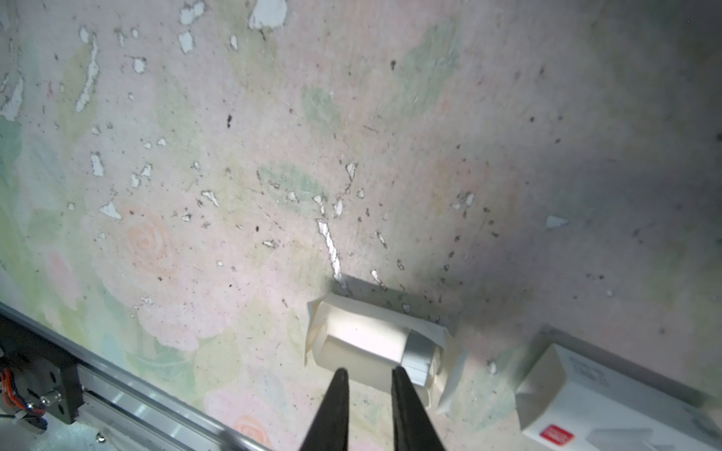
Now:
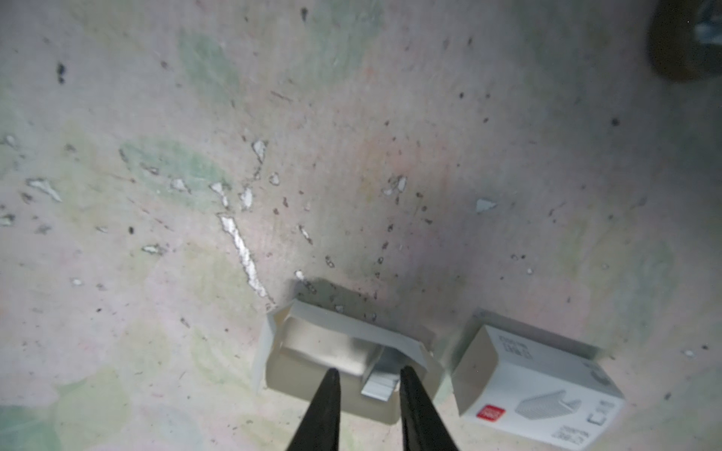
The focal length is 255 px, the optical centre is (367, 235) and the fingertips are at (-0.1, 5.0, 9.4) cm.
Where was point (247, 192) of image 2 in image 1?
[339, 203]
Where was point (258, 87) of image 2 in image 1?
[354, 122]
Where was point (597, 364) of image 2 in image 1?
[706, 413]
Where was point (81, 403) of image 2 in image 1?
[210, 354]
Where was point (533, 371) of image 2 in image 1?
[610, 400]
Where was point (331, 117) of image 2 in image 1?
[410, 143]
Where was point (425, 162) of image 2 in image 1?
[493, 180]
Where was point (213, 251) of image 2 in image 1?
[310, 249]
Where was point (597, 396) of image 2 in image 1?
[698, 446]
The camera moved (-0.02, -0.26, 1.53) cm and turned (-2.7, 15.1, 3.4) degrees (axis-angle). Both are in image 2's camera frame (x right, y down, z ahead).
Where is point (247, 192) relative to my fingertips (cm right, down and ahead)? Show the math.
Same point in image 1: (339, 203)
Lens distortion: small, but non-square pixels can throw off triangulation
Depth by eye ≈ 8.6 cm
Right of the camera = (x - centre x) * depth / focal length = (247 - 367) * 8.6 / 255 = -4.0 cm
Down from the camera = (y - centre y) * depth / focal length = (192 - 235) * 8.6 / 255 = -1.5 cm
From the fingertips = (right, down, depth) - fingertips = (-4.0, -1.5, 8.6) - (-0.1, 5.0, 9.4) = (-3.9, -6.5, -0.8) cm
Is that point where the fingertips would close? no
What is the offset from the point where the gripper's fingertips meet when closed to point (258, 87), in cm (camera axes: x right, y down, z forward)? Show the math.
Same point in image 1: (354, 122)
Lens distortion: small
Without the rotation = (354, 122) rotated by (2.7, -15.1, -3.4) degrees = (275, 104)
Disparity in x = 275 - 258 = 17 px
Pixels from centre = 275 - 367 = -92 px
Depth = (focal length * move right - pixels from centre * move ahead) / disparity = (255 * (-0.02) - (-92) * 1.53) / 17 = (-5.1 - (-140.76)) / 17 = 135.66 / 17 = 8.0 cm
Right of the camera ≈ -3.4 cm
Down from the camera ≈ -4.4 cm
From the fingertips = (right, down, depth) - fingertips = (-3.4, -4.4, 8.0) - (-0.1, 5.0, 9.4) = (-3.3, -9.4, -1.4) cm
Is that point where the fingertips would close? no
